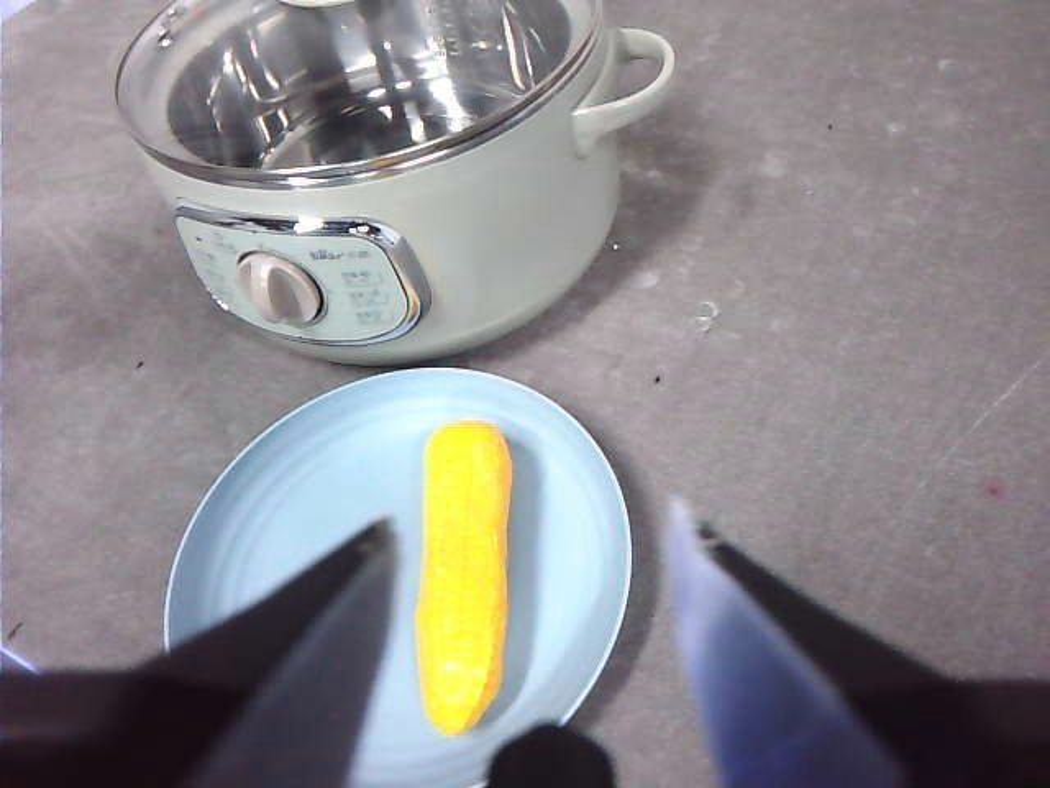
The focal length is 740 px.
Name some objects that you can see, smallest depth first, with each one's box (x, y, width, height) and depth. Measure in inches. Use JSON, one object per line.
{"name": "white electric cooking pot", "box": [116, 0, 558, 364], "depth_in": 11.9}
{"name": "light blue plate", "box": [166, 369, 464, 419], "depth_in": 14.6}

